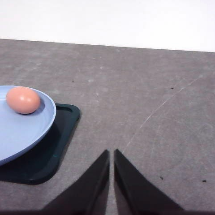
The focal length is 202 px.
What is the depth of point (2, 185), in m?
0.235
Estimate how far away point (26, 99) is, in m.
0.319
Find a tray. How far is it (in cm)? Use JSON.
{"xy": [60, 135], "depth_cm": 30.6}
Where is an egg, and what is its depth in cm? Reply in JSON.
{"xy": [23, 100], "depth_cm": 31.8}
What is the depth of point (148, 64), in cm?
57.4
